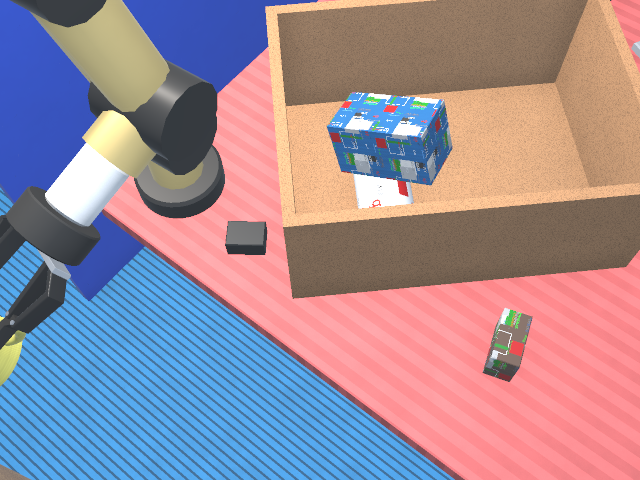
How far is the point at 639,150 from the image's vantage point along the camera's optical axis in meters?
0.764

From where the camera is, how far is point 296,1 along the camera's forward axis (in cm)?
169.7

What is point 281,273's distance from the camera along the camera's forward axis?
2.806ft

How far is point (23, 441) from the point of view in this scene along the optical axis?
1525 millimetres

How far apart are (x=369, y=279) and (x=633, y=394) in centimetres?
31.3

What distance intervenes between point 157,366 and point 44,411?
0.845 ft

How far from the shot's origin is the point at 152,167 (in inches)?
33.28

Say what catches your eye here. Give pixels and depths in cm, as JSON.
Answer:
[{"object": "block", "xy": [246, 238], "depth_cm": 85.0}]

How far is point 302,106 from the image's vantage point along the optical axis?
3.195 feet

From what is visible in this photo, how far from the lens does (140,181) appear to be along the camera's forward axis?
88.1cm

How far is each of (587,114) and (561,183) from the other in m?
0.091

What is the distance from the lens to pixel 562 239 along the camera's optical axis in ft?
2.526

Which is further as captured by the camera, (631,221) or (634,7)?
(634,7)

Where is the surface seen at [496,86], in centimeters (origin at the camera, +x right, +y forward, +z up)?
(24.3, 98.0, 21.2)

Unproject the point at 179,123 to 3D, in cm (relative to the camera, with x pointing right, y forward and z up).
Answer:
(-13.3, 67.3, 11.0)

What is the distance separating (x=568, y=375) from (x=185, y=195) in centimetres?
49.2

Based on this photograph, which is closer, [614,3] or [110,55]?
[110,55]
